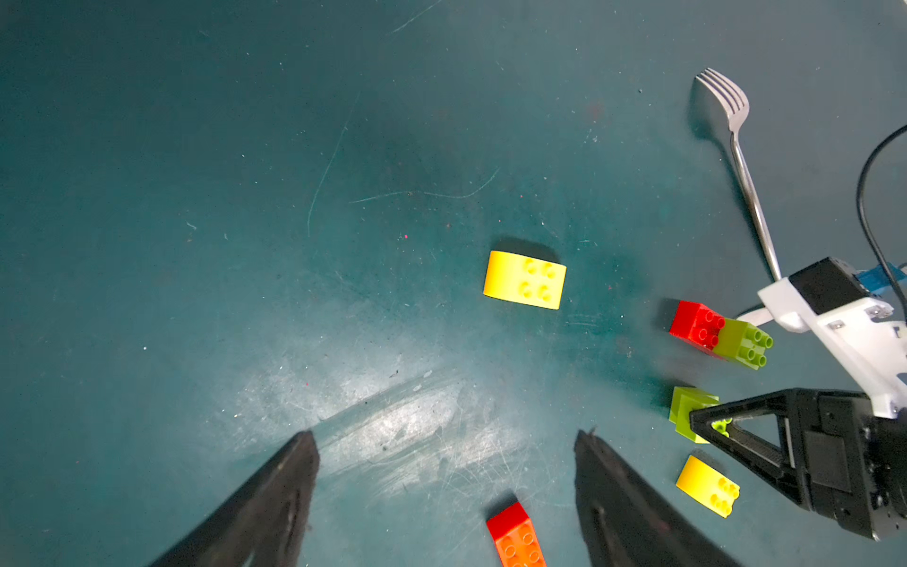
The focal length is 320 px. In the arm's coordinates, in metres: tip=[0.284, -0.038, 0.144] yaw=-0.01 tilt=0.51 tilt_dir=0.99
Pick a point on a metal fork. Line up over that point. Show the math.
Metal fork: at (729, 93)
Spot straight below the gripper: (393, 340)
Error right in the image ≈ 0.294 m
Error up in the image ≈ 0.190 m
Image right, in the arm's axes = (cos(yaw), sin(yaw)) = (cos(-0.01), sin(-0.01)) = (1.000, -0.010)
Image up, in the arm's axes = (-sin(yaw), cos(yaw)) = (0.010, 1.000)
Move = error right × image right + error up × image up = 0.294 × (1.000, -0.010) + 0.190 × (0.010, 1.000) = (0.296, 0.187) m
Goal = tip + move = (0.284, -0.038) + (0.296, 0.187) = (0.580, 0.149) m
Distance to move = √(0.296² + 0.187²) = 0.350 m
Lined up before the move (within 0.02 m)? 0.350 ≥ 0.02, so no
